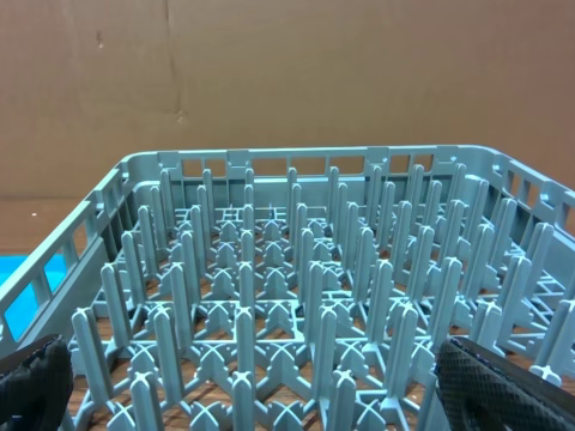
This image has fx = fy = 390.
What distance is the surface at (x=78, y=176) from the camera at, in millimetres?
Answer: 612mm
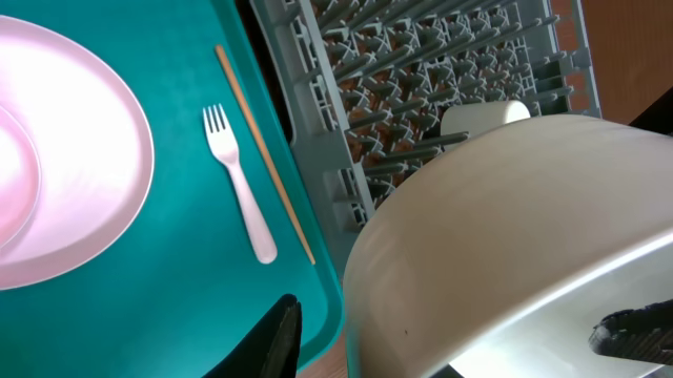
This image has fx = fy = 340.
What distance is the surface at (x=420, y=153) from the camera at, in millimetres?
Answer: 374mm
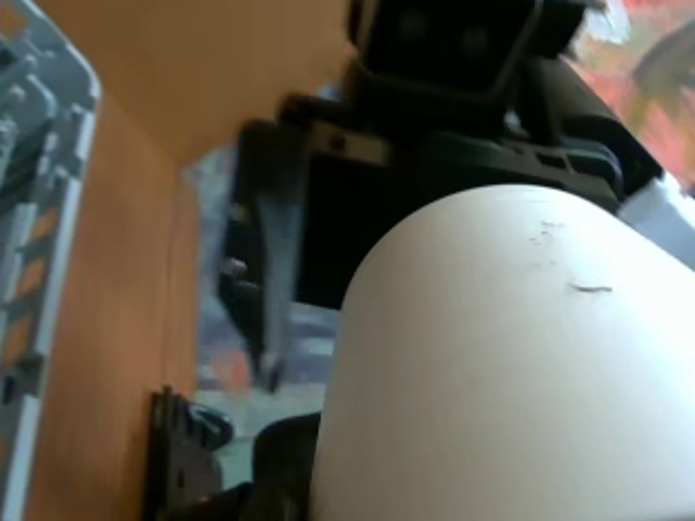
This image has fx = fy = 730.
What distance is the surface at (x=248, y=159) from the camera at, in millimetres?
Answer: 207mm
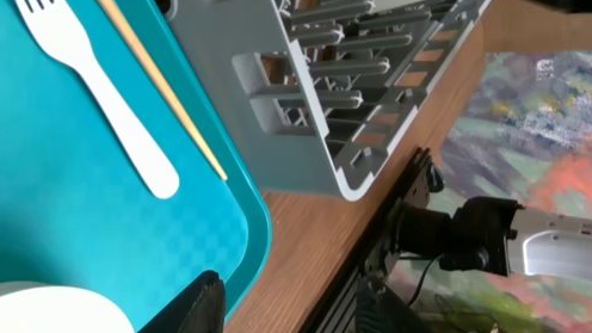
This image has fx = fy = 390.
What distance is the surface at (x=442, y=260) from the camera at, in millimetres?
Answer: 477mm
